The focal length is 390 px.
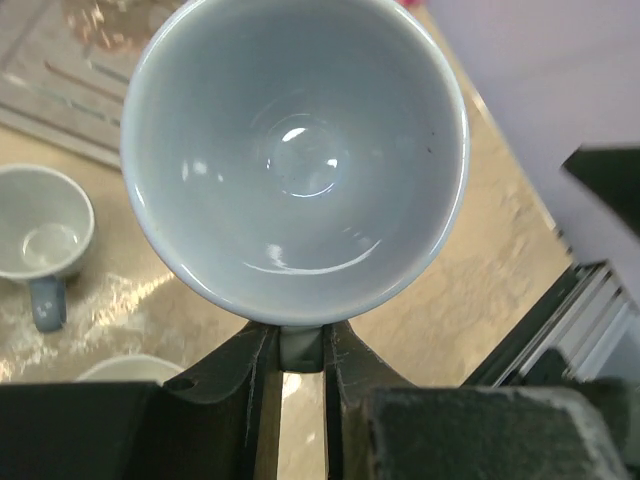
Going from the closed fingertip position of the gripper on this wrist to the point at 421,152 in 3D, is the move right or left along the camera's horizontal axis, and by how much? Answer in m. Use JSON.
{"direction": "right", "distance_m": 0.035}

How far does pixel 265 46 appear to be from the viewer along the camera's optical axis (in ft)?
0.35

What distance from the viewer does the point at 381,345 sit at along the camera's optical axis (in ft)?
1.32

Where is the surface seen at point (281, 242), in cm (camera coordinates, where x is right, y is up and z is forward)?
(-1.5, 0.0, 13.3)

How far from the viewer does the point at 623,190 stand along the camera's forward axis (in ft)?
0.58

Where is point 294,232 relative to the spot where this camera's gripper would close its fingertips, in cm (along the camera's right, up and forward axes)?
(-0.3, 2.8, -1.1)

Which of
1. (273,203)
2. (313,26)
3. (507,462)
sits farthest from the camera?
(273,203)

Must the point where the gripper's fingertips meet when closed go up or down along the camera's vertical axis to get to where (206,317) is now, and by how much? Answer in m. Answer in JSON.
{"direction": "down", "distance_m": 0.040}

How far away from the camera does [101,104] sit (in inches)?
13.44

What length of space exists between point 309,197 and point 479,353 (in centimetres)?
38.6

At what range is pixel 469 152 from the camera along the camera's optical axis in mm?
99

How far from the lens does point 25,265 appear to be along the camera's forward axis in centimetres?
28.7

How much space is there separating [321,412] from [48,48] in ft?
1.32

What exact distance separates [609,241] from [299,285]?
626 mm

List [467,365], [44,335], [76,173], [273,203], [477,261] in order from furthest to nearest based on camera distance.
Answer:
[477,261]
[467,365]
[76,173]
[44,335]
[273,203]

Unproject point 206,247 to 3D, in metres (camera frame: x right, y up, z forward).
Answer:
(-0.035, -0.001, 0.114)

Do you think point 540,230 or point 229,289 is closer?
point 229,289

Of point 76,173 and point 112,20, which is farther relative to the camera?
point 112,20

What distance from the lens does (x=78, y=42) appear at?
347mm

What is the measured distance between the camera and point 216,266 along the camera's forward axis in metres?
0.11

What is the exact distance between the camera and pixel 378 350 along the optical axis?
0.40m

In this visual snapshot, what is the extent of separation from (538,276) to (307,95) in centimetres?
50.9

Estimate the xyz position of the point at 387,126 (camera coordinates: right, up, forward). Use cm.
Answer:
(1.9, 3.6, 11.9)

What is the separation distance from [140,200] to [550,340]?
54.8 cm

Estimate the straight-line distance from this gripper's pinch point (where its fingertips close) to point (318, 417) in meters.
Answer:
0.25

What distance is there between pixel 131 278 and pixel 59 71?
191 millimetres

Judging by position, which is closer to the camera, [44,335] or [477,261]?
[44,335]
